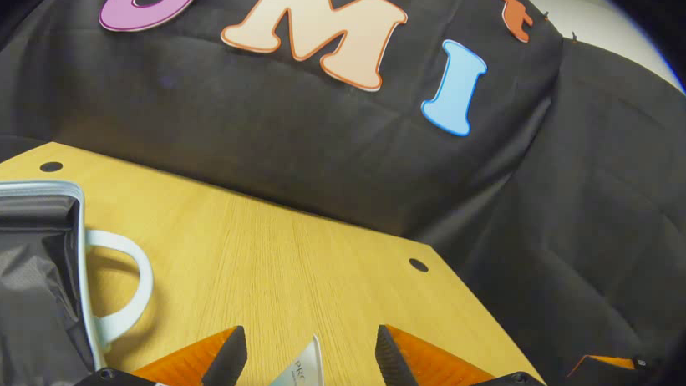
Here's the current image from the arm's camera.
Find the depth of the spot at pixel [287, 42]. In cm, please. 44.7cm.
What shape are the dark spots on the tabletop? Round, like ovals from this angle
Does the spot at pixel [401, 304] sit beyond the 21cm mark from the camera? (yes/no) Yes.
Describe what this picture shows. A gripper with orange and black fingers is over a light wooden table, with an open dark-lined container with a pale handle on the left and colourful letters on a black cloth behind.
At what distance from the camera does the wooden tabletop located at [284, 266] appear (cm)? 40.1cm.
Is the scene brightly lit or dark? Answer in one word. Bright
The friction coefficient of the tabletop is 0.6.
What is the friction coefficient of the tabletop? The tabletop's friction coefficient is 0.6.
